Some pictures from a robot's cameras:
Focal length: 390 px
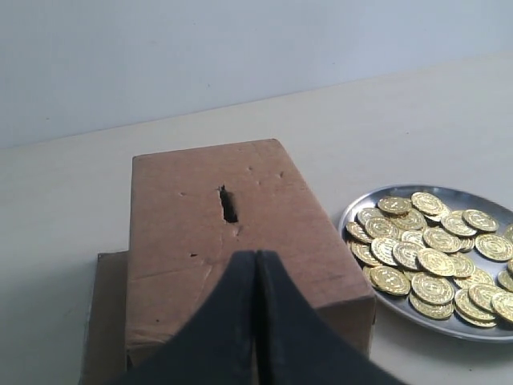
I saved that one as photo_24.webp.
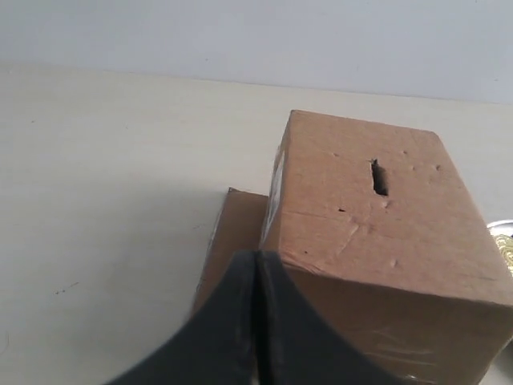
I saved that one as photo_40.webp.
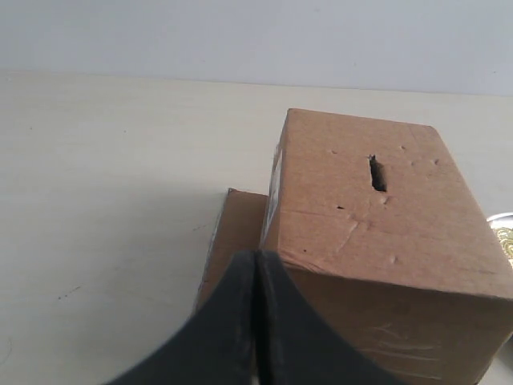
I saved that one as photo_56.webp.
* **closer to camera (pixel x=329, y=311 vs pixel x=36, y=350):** Pixel x=329, y=311
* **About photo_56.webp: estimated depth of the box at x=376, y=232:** 9.3 inches
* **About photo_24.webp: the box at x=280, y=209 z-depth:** 11.0 inches
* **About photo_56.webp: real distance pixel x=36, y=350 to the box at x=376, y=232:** 9.4 inches
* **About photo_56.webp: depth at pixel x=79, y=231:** 14.1 inches
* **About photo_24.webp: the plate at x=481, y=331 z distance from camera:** 12.2 inches
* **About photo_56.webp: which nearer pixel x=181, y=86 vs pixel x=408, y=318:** Pixel x=408, y=318
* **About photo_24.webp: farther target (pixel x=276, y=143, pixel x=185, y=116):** Pixel x=185, y=116
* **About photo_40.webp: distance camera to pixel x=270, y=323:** 3.1 inches
